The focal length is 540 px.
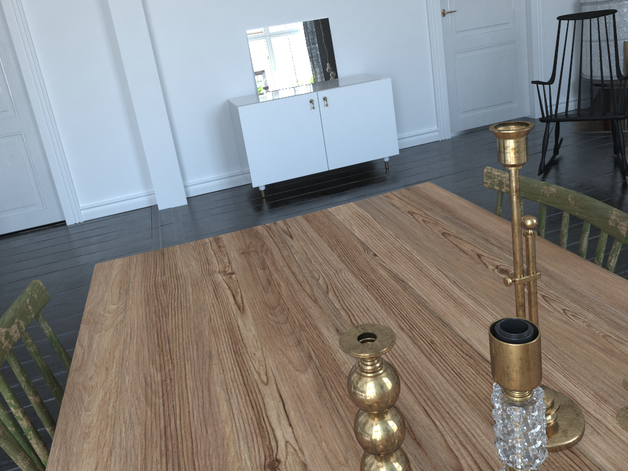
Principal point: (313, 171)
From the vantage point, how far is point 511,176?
0.62 m

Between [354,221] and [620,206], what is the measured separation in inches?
87.2

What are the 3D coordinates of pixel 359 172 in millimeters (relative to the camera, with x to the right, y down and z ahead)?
(369, 7, 4426)

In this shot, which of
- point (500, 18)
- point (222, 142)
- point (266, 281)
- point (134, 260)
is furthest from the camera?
point (500, 18)

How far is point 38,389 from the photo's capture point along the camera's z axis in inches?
86.0

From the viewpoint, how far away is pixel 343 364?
90 cm

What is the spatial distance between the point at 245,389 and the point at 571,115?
11.5ft

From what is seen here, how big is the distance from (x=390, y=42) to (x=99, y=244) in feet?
9.35

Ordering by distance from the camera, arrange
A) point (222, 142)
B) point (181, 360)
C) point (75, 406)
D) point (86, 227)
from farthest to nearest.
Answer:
point (222, 142), point (86, 227), point (181, 360), point (75, 406)

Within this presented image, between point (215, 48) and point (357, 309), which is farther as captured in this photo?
point (215, 48)

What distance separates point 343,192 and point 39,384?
7.68ft

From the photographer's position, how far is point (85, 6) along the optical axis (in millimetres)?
3945

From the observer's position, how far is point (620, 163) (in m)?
3.61

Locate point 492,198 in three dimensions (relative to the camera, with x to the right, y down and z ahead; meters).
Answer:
(1.13, 0.17, 3.43)

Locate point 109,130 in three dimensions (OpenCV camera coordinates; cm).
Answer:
(-158, -31, 418)

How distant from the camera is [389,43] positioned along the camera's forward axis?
4.68 metres

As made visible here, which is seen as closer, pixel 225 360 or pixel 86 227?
pixel 225 360

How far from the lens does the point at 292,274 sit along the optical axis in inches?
49.1

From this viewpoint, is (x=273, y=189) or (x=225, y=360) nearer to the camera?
(x=225, y=360)

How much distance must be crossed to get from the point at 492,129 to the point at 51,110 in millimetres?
4043

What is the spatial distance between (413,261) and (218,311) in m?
0.44

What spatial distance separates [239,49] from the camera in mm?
4329

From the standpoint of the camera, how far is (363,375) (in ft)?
1.76
